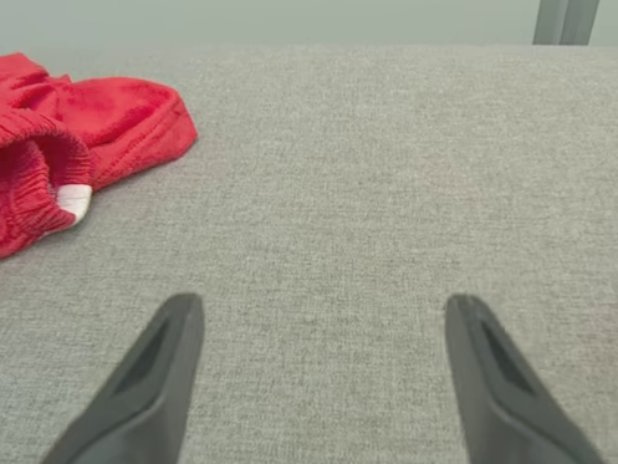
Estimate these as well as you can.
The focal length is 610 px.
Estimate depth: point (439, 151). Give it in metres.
I'd estimate 0.282 m.
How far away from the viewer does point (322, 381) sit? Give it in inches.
That's 7.2 in.
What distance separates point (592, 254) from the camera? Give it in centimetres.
Maybe 22.3 cm.
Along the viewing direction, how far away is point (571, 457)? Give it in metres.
Its depth is about 0.074 m.
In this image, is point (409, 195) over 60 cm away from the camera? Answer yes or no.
no
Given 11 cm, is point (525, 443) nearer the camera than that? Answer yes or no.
yes
